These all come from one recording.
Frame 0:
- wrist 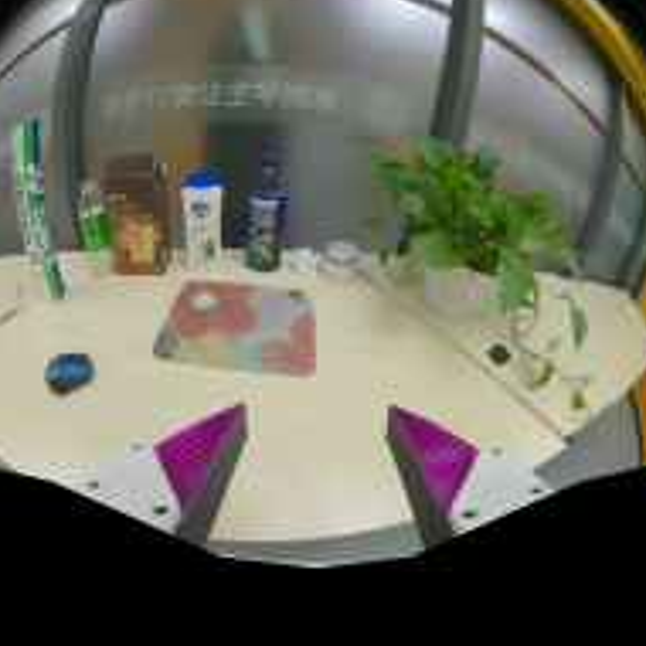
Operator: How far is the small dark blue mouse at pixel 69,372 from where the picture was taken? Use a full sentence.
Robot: The small dark blue mouse at pixel 69,372 lies at roughly 0.303 m from the camera.
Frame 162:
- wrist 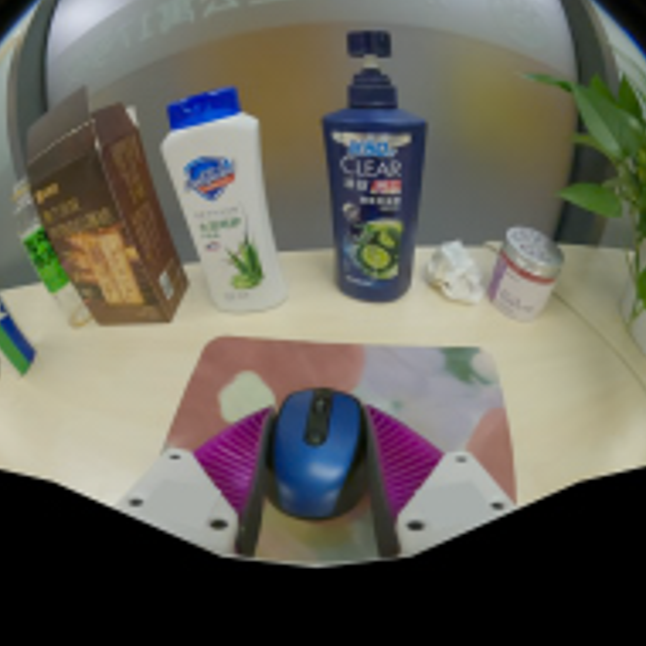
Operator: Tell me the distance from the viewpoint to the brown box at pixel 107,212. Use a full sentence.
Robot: The brown box at pixel 107,212 sits 0.186 m from the camera.
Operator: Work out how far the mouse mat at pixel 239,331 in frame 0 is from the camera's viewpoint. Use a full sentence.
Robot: The z-distance from the camera to the mouse mat at pixel 239,331 in frame 0 is 0.474 m.
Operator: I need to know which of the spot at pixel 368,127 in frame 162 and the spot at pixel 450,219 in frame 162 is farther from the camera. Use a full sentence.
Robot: Of the spot at pixel 368,127 in frame 162 and the spot at pixel 450,219 in frame 162, the more distant from the viewpoint is the spot at pixel 450,219 in frame 162.
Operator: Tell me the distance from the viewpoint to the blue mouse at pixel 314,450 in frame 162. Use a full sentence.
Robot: Judging by eye, the blue mouse at pixel 314,450 in frame 162 is 0.122 m from the camera.
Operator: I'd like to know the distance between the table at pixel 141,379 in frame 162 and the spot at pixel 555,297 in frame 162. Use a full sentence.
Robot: From the table at pixel 141,379 in frame 162 to the spot at pixel 555,297 in frame 162 it is 0.451 m.
